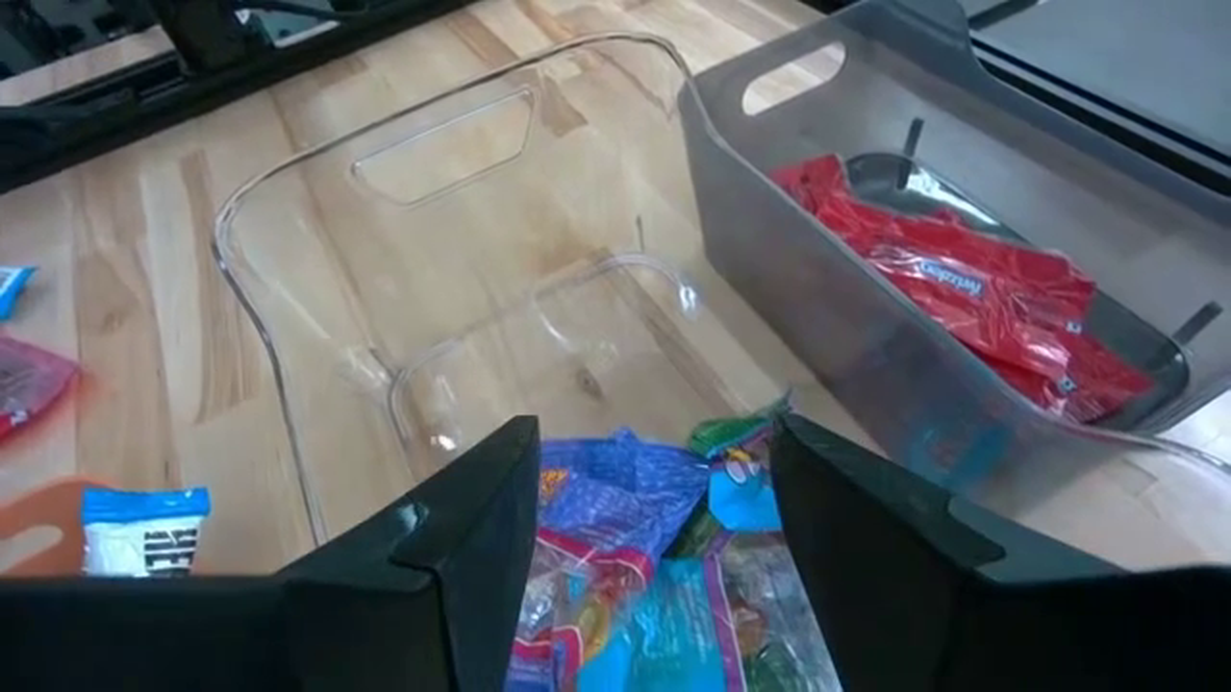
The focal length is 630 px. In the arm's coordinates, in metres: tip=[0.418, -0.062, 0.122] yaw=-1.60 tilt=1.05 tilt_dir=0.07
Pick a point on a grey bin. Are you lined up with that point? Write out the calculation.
Grey bin: pixel (904, 366)
Going straight down, the gripper lands at: (702, 601)
Error right in the image ~ 0.068 m
Error up in the image ~ 0.059 m
Image right, in the arm's axes = (cos(yaw), sin(yaw)) = (cos(-1.60), sin(-1.60)) = (-0.029, -1.000)
Image up, in the arm's axes = (-sin(yaw), cos(yaw)) = (1.000, -0.029)
Move = error right * image right + error up * image up = 0.068 * (-0.029, -1.000) + 0.059 * (1.000, -0.029) = (0.057, -0.070) m
New position = tip + move = (0.418, -0.062) + (0.057, -0.070) = (0.475, -0.132) m
Length of the move = sqrt(0.057**2 + (-0.070)**2) = 0.090 m
Lined up (within 0.02 m)? 0.090 >= 0.02, so no
